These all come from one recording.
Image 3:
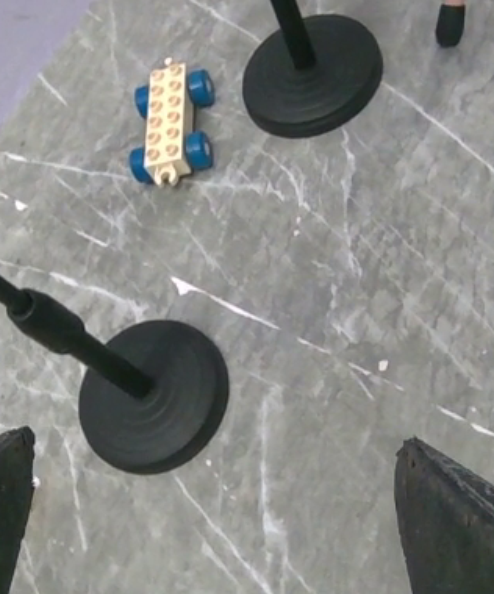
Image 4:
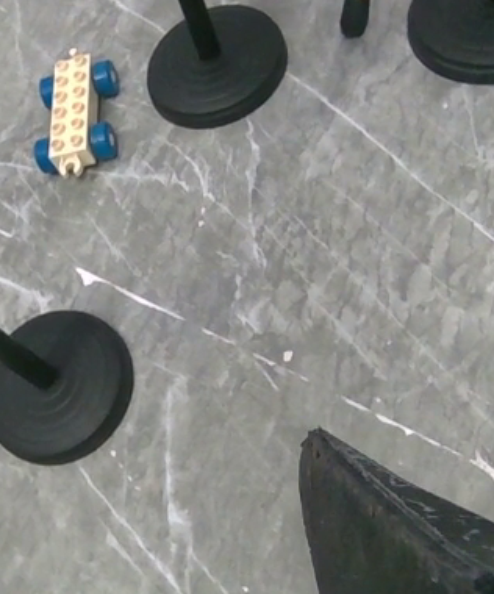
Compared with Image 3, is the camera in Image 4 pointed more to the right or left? right
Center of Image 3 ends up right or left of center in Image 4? left
